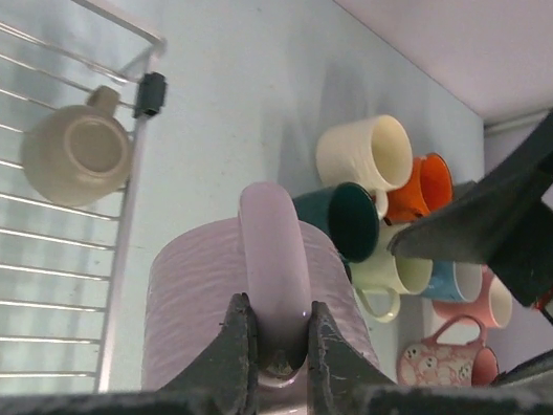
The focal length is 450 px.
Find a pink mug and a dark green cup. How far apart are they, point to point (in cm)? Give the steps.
Pink mug: at (435, 364), depth ≈ 62.4 cm
Dark green cup: at (339, 222), depth ≈ 54.1 cm
Gap in the image plane ≈ 23.7 cm
Depth gap = 62.4 - 54.1 = 8.3 cm
Straight-line distance = sqrt(gap in the image plane^2 + depth gap^2) = sqrt(23.7^2 + 8.3^2) = 25.1 cm
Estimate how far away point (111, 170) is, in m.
0.299
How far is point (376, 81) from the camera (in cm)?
68.9
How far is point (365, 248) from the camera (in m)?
0.512
